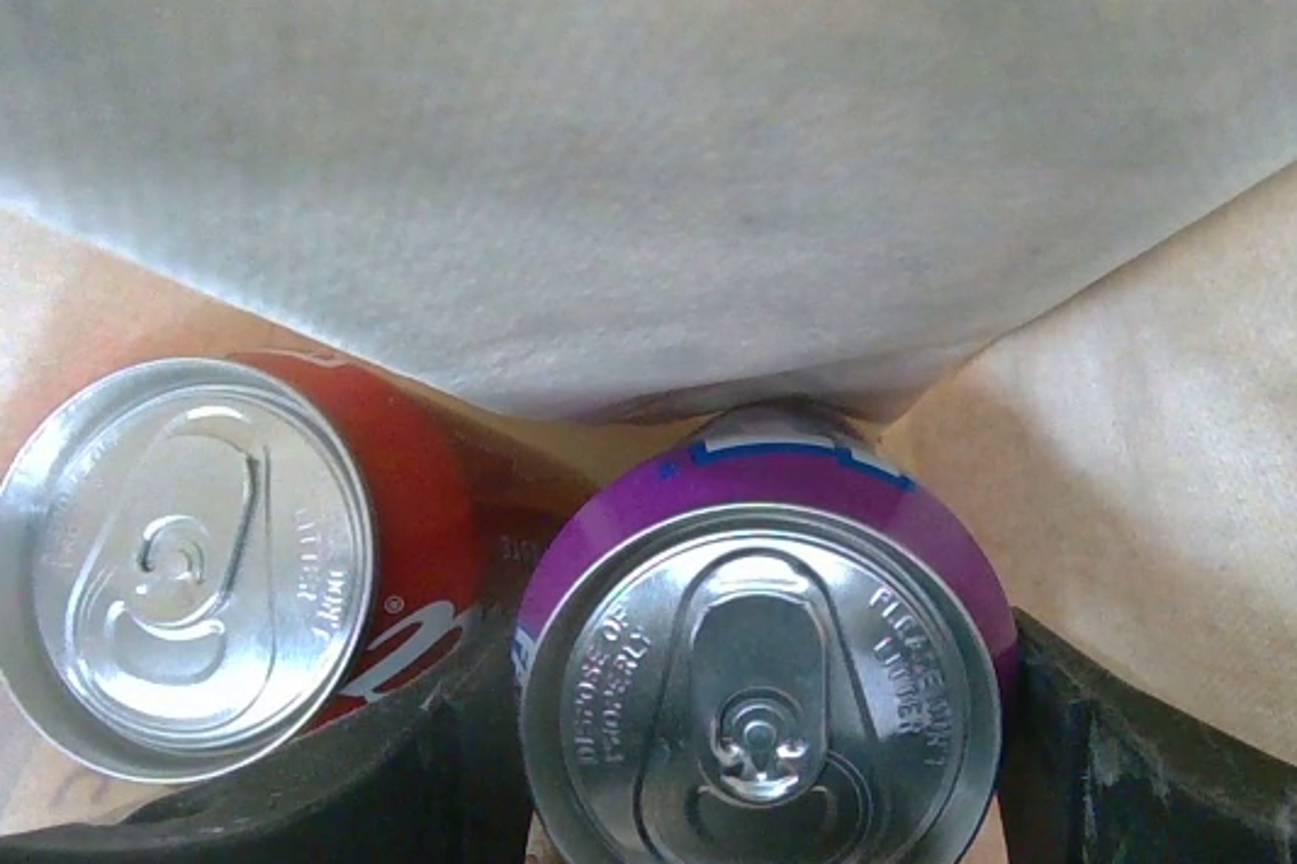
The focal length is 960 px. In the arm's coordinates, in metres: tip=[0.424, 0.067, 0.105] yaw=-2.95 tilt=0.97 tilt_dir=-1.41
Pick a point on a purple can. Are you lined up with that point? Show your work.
Purple can: pixel (760, 745)
Spot straight below the gripper: (768, 627)
Gap right in the image ≈ -0.002 m
Gap up in the image ≈ -0.015 m
Image right, in the arm's axes = (cos(yaw), sin(yaw)) = (cos(-2.95), sin(-2.95)) = (-0.982, -0.190)
Image up, in the arm's axes = (-sin(yaw), cos(yaw)) = (0.190, -0.982)
Move = gap right * image right + gap up * image up = -0.002 * (-0.982, -0.190) + (-0.015) * (0.190, -0.982) = (-0.001, 0.015) m
Goal = tip + move = (0.424, 0.067) + (-0.001, 0.015) = (0.423, 0.082) m
Length of the move = sqrt((-0.001)^2 + 0.015^2) = 0.015 m
Lined up (within 0.02 m)? 0.015 < 0.02, so yes
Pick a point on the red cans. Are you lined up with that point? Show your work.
Red cans: pixel (176, 575)
Spot straight below the gripper: (768, 627)
Gap right in the image ≈ -0.078 m
Gap up in the image ≈ 0.007 m
Image right, in the arm's axes = (cos(yaw), sin(yaw)) = (cos(-2.95), sin(-2.95)) = (-0.982, -0.190)
Image up, in the arm's axes = (-sin(yaw), cos(yaw)) = (0.190, -0.982)
Move = gap right * image right + gap up * image up = -0.078 * (-0.982, -0.190) + 0.007 * (0.190, -0.982) = (0.078, 0.008) m
Goal = tip + move = (0.424, 0.067) + (0.078, 0.008) = (0.502, 0.075) m
Length of the move = sqrt(0.078^2 + 0.008^2) = 0.078 m
Lined up (within 0.02 m)? 0.078 >= 0.02, so no
